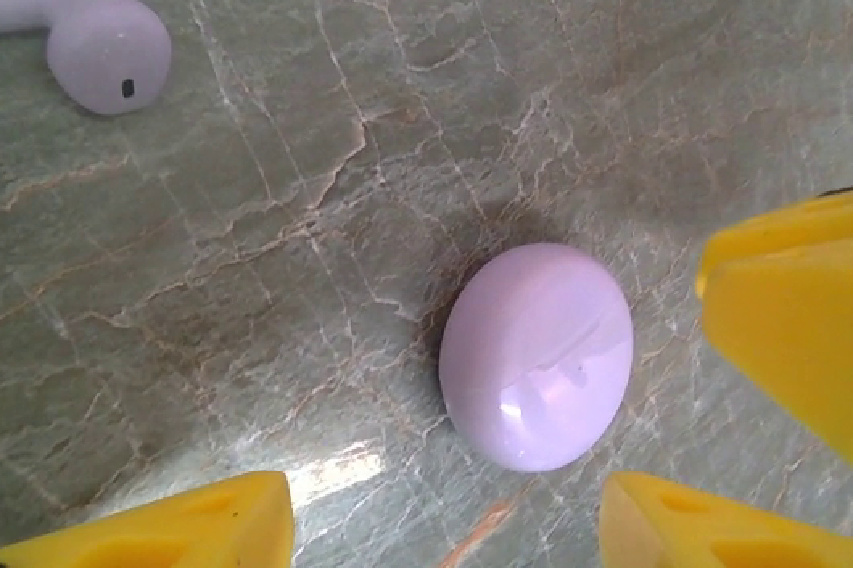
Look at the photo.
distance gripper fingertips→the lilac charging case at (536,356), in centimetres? About 3.9 cm
